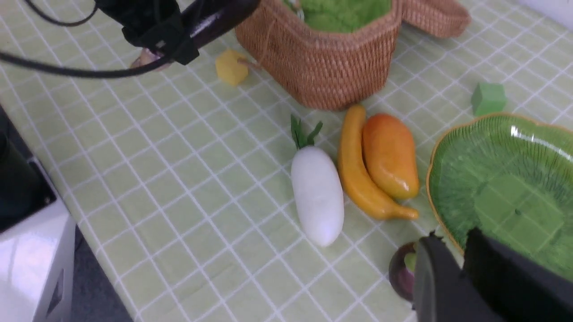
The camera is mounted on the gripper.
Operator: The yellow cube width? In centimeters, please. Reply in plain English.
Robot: The true width of the yellow cube is 5.5 cm.
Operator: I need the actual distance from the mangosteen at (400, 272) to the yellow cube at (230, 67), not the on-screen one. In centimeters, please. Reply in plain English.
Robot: The distance separating the mangosteen and the yellow cube is roughly 38.6 cm.
